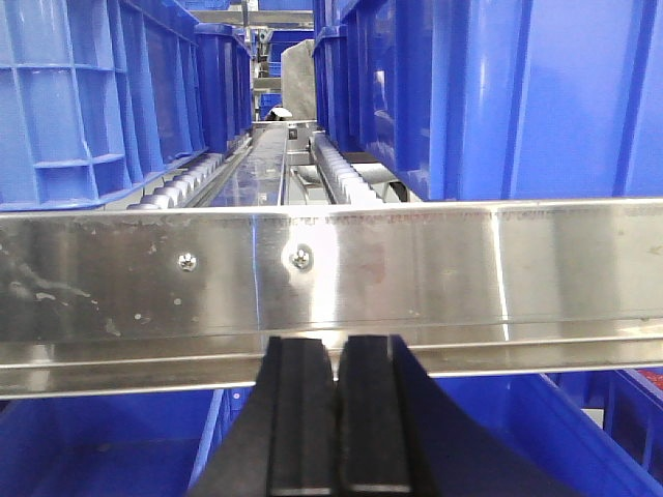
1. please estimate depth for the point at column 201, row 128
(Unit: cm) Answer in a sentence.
The distance between the lens and the point at column 201, row 128 is 64.2 cm.
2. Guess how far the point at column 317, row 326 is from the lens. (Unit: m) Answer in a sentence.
The estimated depth of the point at column 317, row 326 from the camera is 0.273 m.
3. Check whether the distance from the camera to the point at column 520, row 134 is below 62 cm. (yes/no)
yes
